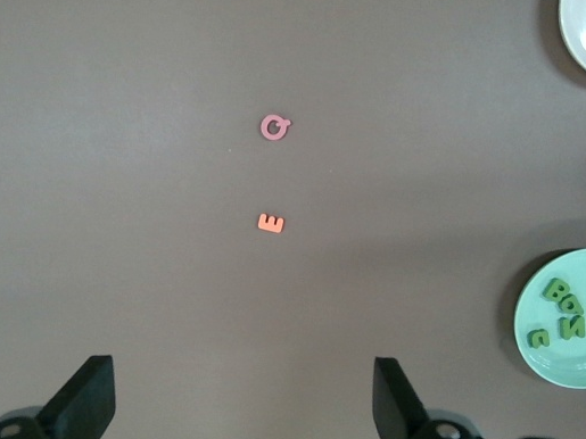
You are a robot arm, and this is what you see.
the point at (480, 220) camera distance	61.2 centimetres.
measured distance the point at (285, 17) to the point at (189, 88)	15.2 centimetres.
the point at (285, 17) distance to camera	55.9 centimetres.
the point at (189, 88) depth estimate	56.7 centimetres.
